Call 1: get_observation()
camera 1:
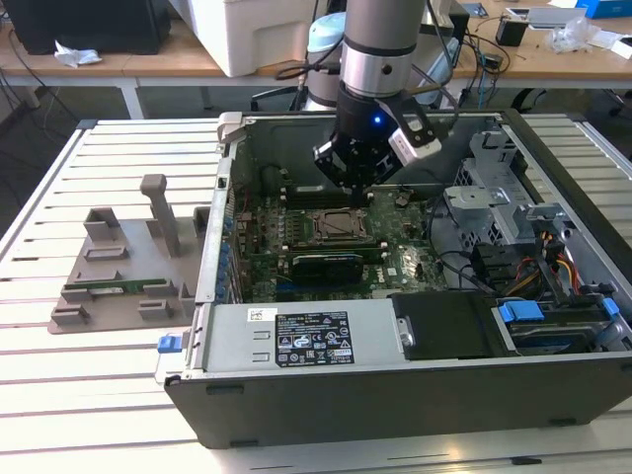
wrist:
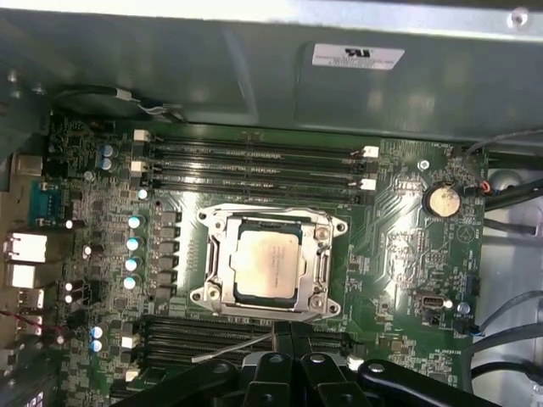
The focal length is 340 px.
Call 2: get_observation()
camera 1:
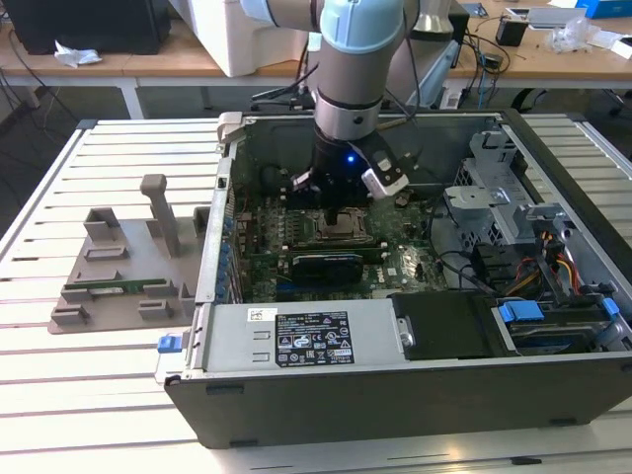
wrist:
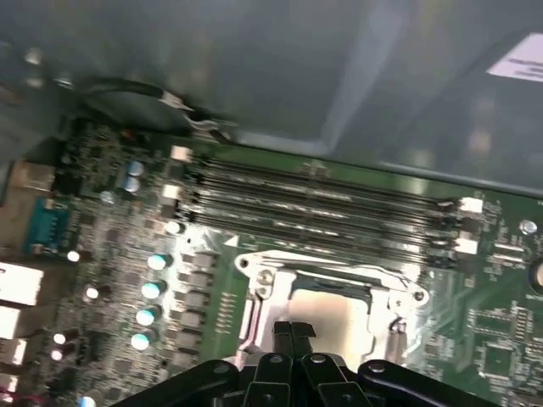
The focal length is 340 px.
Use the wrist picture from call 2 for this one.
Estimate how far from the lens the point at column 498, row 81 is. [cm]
8.8
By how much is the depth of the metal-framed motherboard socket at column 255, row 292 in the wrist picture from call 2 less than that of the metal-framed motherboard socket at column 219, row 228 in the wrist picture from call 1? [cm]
5.0
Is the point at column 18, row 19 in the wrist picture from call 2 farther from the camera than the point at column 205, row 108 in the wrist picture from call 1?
no
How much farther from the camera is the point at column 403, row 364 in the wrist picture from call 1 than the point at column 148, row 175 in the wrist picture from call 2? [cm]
4.1
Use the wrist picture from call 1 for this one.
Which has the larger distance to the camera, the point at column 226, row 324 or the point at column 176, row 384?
point at column 226, row 324
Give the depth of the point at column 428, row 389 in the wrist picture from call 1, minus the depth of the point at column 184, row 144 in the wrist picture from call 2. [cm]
-9.6
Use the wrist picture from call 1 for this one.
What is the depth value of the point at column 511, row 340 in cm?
18.5
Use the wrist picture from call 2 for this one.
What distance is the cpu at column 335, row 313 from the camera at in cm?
17.2
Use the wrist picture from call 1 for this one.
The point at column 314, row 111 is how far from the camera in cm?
19.2
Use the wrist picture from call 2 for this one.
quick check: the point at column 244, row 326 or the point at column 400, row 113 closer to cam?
point at column 400, row 113
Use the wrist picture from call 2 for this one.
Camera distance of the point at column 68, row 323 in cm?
18.3
